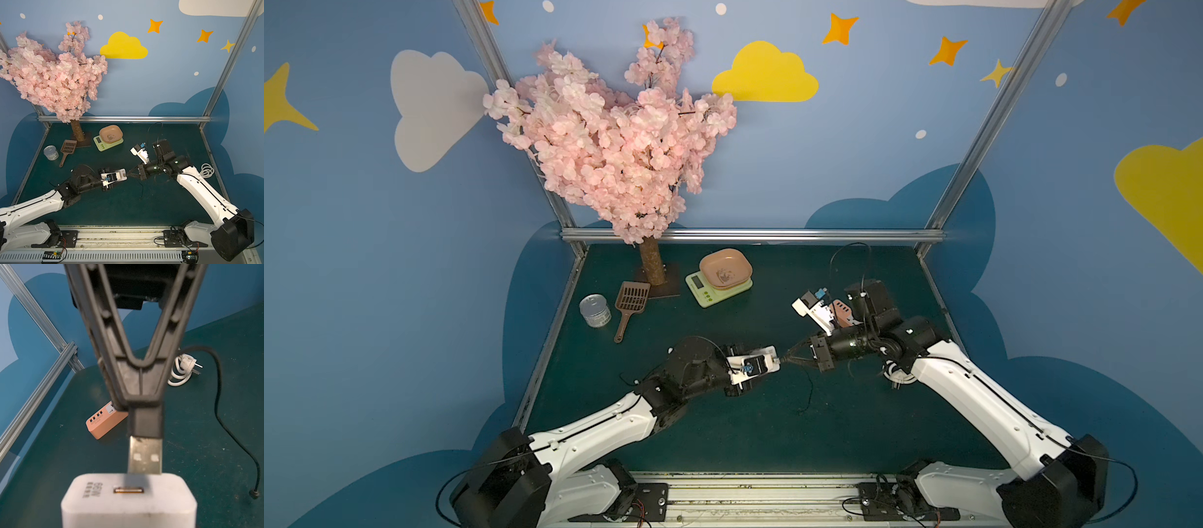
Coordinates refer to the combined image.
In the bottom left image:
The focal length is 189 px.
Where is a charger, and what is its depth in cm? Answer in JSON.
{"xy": [128, 519], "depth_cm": 6.3}
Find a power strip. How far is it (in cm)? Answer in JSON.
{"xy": [105, 424], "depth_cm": 42.6}
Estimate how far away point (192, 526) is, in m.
0.07
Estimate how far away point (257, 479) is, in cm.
24.3
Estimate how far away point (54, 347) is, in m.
0.71
